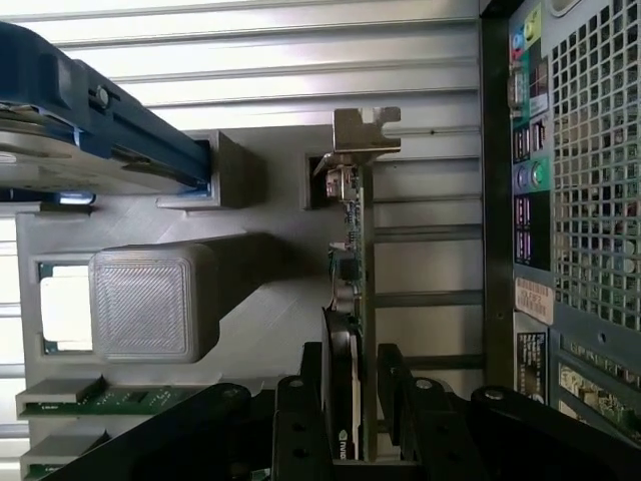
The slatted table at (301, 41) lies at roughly 9.2 inches from the camera.
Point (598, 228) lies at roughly 5.7 inches from the camera.
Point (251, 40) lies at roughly 9.3 inches from the camera.
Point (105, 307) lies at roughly 3.7 inches from the camera.
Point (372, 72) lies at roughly 9.2 inches from the camera.
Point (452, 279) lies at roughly 9.3 inches from the camera.
